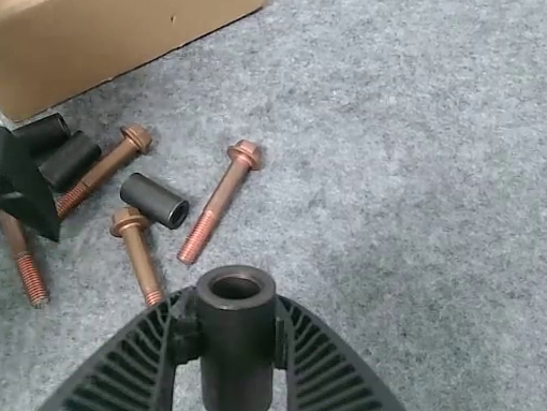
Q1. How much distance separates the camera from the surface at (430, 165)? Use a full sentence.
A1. The z-distance from the camera to the surface at (430, 165) is 27.7 cm.

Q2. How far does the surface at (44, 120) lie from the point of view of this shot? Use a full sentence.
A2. The distance from the camera to the surface at (44, 120) comes out to 28.2 cm.

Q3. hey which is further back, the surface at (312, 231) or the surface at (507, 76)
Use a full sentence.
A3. Depth comparison of the surface at (312, 231) and the surface at (507, 76): the farther is the surface at (507, 76).

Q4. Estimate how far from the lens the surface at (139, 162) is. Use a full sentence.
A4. The distance from the camera to the surface at (139, 162) is 28.6 cm.

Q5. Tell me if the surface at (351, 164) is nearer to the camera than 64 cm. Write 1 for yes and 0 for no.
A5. 1

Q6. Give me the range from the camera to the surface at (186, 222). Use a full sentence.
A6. The distance from the camera to the surface at (186, 222) is 26.7 cm.

